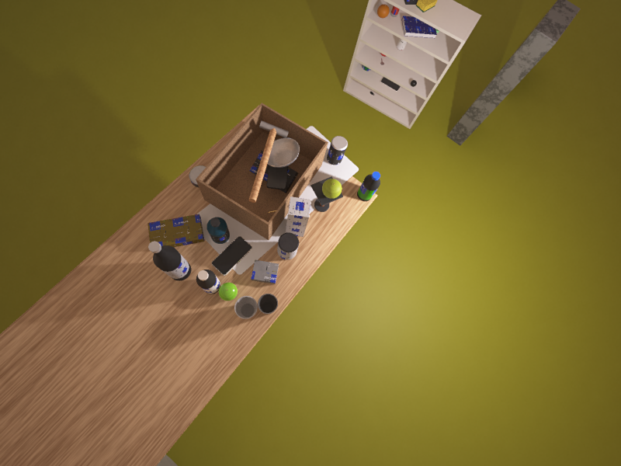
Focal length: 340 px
how about the cup near 268,304, is it farther than 0.6m from the camera yep
Assess if the box near 177,231 is at a larger distance from the camera than point 400,146. nope
Compute the depth of the can near 337,150 in camera coordinates. (in m) about 1.34m
How far is point 317,193 from where the picture was taken? (in m) about 1.24m
Which one is farther, camera-wise: point 117,224 or point 219,289? point 117,224
Can you tell how far point 268,274 is from the camera? (in m) about 1.23m
Measure how far the can near 337,150 and the box near 177,231 are from each other. (in m) about 0.68m
